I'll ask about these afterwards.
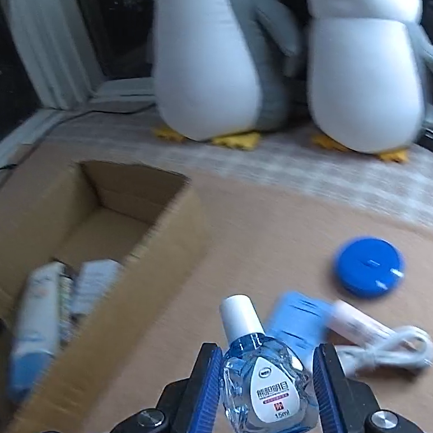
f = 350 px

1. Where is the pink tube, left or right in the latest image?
Right
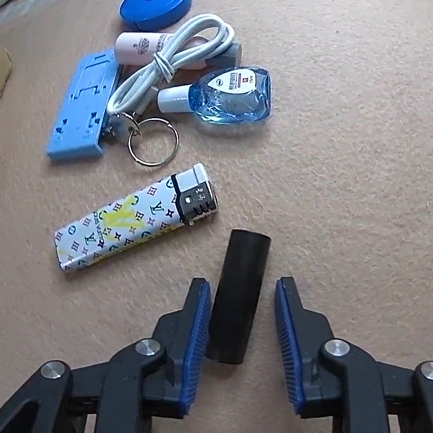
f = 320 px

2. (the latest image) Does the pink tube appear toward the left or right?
Left
